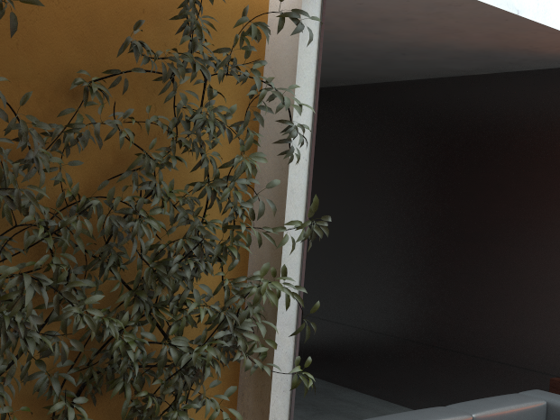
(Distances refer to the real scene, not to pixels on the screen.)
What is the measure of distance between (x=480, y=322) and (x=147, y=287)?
4.08 meters

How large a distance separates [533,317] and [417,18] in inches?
105

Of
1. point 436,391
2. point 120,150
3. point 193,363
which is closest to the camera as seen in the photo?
point 193,363

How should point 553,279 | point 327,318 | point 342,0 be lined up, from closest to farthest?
1. point 342,0
2. point 553,279
3. point 327,318

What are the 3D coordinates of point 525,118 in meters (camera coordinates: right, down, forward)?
(1.99, -0.74, 6.37)

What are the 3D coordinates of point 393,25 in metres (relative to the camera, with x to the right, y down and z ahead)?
(0.75, -1.22, 5.23)

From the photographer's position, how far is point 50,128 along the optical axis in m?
2.88

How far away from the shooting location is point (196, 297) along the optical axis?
337cm

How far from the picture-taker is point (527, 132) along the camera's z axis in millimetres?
6351

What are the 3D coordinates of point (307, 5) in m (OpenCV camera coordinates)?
(0.12, -0.94, 3.65)

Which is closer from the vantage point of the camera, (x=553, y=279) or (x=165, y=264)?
(x=165, y=264)

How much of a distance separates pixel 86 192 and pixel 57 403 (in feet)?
2.77

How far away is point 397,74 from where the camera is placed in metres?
7.13

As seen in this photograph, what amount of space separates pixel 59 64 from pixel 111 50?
9.3 inches

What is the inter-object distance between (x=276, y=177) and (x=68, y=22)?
1123 millimetres

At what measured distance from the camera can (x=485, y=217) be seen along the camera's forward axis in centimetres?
663

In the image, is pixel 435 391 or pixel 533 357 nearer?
pixel 533 357

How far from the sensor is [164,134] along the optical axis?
352 centimetres

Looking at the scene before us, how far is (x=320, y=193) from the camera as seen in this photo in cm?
829

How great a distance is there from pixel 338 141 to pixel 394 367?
2.32 m

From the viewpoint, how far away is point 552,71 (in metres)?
6.19

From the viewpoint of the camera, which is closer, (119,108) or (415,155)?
(119,108)

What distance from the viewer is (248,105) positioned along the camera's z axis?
3.41 m
